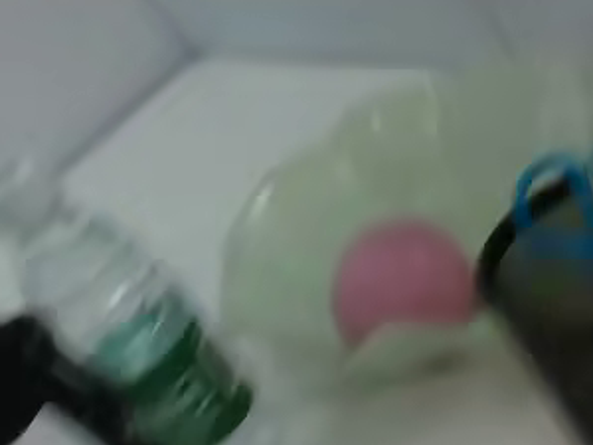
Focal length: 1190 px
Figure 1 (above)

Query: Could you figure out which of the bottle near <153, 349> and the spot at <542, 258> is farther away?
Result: the bottle near <153, 349>
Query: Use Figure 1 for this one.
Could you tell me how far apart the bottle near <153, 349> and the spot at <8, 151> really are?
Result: ~503 mm
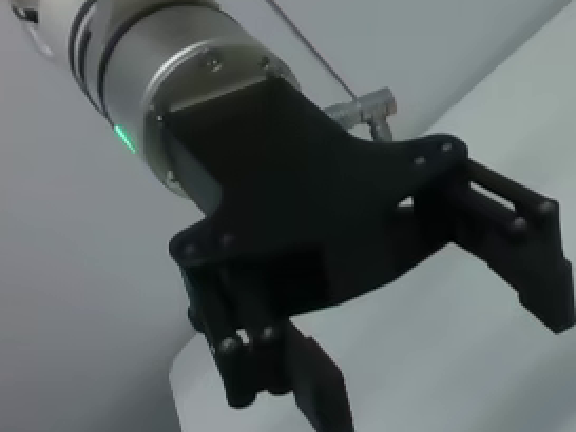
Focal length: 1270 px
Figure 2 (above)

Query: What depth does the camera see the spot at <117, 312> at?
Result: ~898 mm
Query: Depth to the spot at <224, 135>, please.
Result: ~400 mm
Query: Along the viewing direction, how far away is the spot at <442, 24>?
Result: ~891 mm
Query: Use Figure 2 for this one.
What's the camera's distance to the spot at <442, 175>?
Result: ~381 mm
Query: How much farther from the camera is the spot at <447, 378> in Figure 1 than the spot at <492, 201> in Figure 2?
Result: 147 mm
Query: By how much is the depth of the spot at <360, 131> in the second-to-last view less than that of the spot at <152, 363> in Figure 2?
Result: 266 mm
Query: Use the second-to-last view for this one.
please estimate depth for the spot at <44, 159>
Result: ~975 mm
